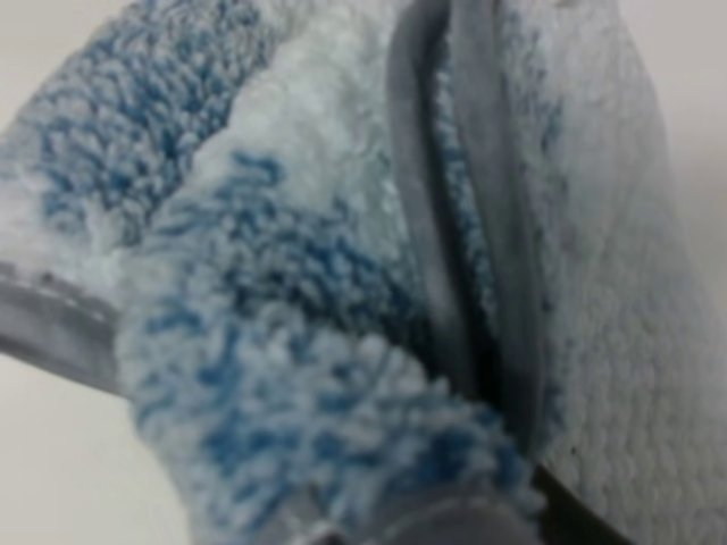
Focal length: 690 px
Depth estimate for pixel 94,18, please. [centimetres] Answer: 22.1 centimeters
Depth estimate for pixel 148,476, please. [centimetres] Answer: 22.5 centimeters
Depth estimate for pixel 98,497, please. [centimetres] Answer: 22.2 centimeters
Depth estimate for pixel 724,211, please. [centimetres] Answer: 26.1 centimeters
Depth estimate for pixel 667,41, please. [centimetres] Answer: 25.8 centimeters
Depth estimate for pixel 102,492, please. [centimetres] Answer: 22.2 centimeters
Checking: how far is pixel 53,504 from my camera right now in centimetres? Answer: 21.9 centimeters
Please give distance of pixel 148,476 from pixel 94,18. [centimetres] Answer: 14.7 centimeters
